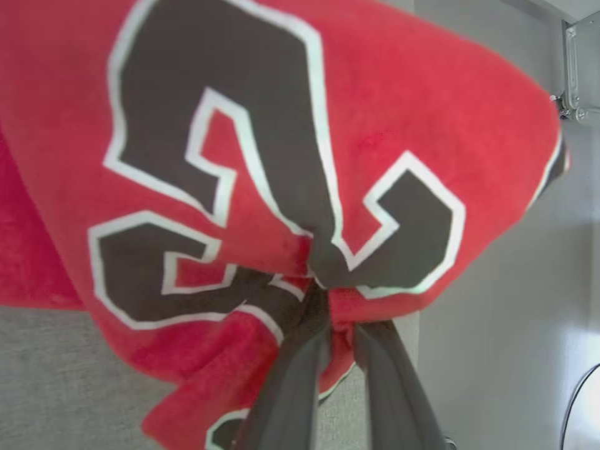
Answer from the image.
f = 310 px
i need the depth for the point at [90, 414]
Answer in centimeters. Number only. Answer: 13.5
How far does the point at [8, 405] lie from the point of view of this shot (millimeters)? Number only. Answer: 124
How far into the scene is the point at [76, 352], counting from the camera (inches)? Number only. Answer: 5.2
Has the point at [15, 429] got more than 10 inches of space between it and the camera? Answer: nope
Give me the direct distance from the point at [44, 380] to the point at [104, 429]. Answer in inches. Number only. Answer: 1.3
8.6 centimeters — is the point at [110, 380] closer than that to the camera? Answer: nope
